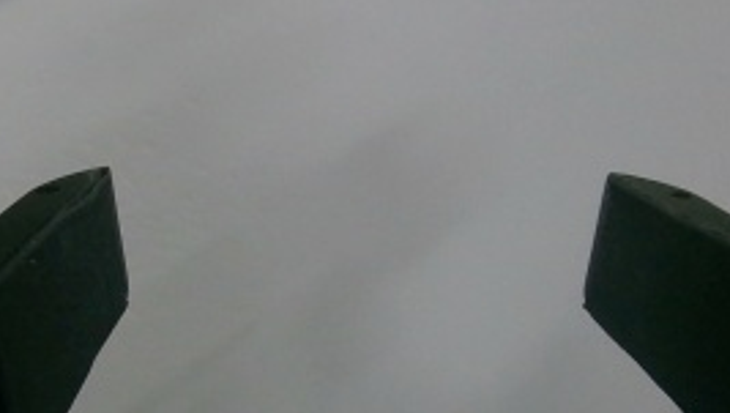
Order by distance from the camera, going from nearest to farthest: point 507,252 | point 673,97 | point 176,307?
point 176,307 → point 507,252 → point 673,97

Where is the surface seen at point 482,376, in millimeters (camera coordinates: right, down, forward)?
(33, 48, 169)

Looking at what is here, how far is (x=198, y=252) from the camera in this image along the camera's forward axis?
167mm

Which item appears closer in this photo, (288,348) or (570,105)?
(288,348)

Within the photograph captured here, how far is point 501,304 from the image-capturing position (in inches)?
6.95

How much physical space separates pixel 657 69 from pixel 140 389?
0.647 feet

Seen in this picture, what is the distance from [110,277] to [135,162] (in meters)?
0.087

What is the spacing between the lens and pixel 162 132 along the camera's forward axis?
178 mm

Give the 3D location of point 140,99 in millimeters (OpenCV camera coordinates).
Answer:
(-70, -33, 181)

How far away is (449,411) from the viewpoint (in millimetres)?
164

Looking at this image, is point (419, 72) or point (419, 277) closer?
point (419, 277)

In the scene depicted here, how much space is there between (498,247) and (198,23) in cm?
12.0

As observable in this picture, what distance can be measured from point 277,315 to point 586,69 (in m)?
0.134

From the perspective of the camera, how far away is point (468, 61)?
0.668ft

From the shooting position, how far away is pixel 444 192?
0.186 metres

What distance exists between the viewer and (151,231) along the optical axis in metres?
0.168

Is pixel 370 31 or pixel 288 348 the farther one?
pixel 370 31

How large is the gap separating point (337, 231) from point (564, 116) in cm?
8.6

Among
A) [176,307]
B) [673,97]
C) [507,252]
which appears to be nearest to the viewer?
[176,307]

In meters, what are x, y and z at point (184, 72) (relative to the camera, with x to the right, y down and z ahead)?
(-0.058, -0.043, 0.186)

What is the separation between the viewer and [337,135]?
0.613 feet

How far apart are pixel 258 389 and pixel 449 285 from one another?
0.062 meters

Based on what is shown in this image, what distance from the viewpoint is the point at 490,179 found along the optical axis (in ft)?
0.624
